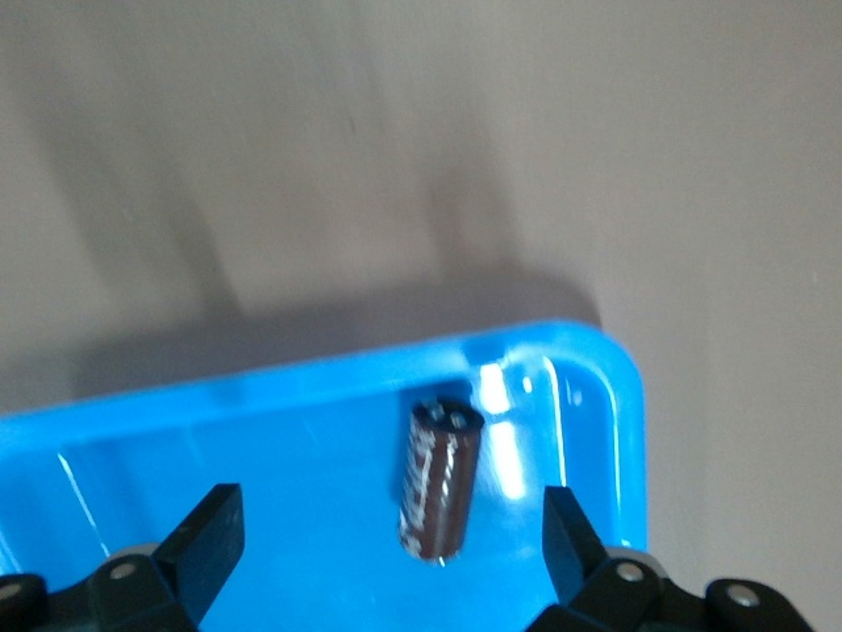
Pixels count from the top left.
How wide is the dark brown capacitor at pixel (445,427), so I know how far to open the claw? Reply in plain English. Looks like 2.7 centimetres.
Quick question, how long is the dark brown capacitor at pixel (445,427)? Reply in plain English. My estimate is 6.6 centimetres.
